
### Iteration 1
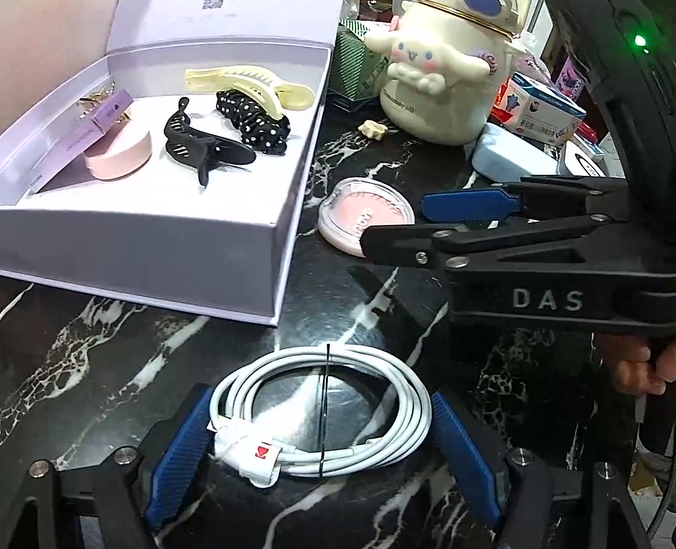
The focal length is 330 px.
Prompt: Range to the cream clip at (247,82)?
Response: Maybe 20.5 centimetres.

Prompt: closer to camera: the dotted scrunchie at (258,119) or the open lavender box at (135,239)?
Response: Looks like the open lavender box.

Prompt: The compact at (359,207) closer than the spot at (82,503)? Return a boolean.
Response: false

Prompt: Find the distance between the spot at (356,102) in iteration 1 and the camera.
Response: Approximately 26.7 centimetres.

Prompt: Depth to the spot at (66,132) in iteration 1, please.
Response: Roughly 19.0 centimetres from the viewpoint.


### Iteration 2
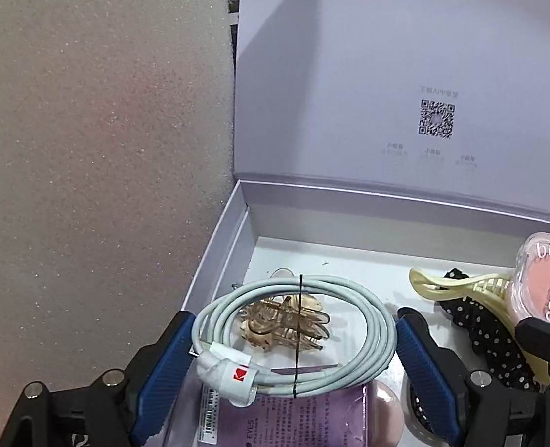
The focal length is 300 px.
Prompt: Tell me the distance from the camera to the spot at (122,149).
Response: That's 11.1 centimetres.

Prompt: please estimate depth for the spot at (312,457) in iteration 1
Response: The spot at (312,457) in iteration 1 sits about 9.2 centimetres away.

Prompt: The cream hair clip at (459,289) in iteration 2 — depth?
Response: 13.9 centimetres from the camera.

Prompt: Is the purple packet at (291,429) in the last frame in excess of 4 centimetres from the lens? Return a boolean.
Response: true

